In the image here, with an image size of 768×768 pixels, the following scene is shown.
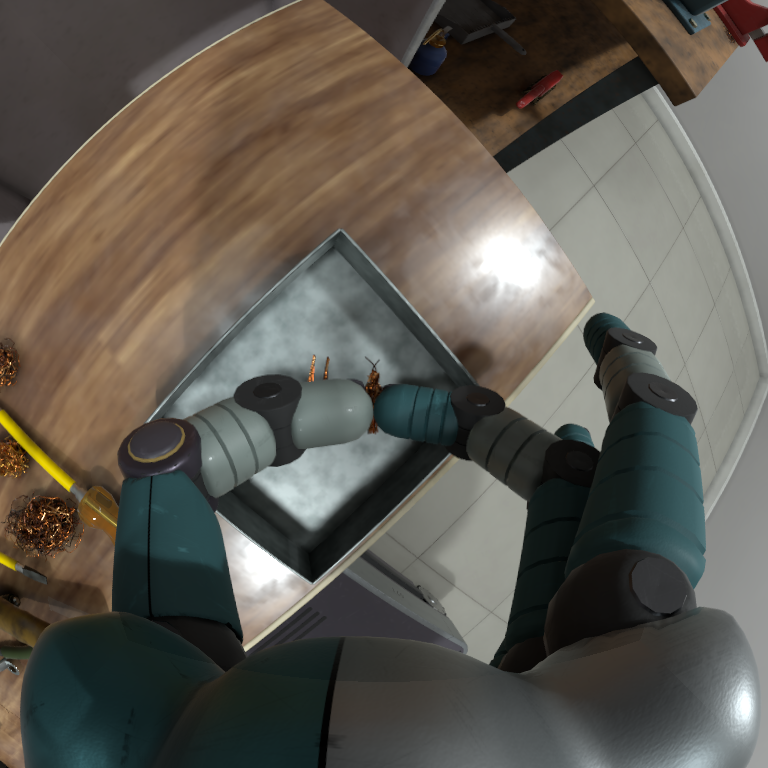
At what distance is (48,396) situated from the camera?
177 millimetres

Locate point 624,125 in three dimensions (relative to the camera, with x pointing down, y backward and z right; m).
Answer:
(-1.108, -1.127, 1.031)

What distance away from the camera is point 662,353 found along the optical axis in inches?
50.60

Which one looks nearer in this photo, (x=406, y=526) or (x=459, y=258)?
(x=459, y=258)

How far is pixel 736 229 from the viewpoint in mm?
1241

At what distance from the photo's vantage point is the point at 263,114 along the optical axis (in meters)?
0.190

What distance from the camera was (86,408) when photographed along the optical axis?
0.186 meters

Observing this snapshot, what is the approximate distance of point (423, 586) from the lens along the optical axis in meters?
1.120

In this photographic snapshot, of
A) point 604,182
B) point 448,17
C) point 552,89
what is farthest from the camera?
point 604,182

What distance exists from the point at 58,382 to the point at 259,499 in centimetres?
15.4

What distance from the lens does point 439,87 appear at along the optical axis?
735mm

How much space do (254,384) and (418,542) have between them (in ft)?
3.470

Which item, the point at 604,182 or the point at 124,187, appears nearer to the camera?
the point at 124,187

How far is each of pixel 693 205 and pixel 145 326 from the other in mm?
2167

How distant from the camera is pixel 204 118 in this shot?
0.181m

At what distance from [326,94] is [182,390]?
0.208 meters

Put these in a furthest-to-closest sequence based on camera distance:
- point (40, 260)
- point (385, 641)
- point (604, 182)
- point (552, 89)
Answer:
point (604, 182), point (552, 89), point (40, 260), point (385, 641)

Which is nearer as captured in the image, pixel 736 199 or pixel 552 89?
pixel 552 89

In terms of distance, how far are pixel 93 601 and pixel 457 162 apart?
1.374 feet

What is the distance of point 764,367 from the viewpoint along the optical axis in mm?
1563

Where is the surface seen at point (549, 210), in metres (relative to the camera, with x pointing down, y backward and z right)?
(-0.566, -1.069, 0.540)

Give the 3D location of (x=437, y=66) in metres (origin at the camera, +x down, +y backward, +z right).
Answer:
(-0.769, -0.686, 0.130)

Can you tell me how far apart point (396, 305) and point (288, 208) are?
0.088 meters
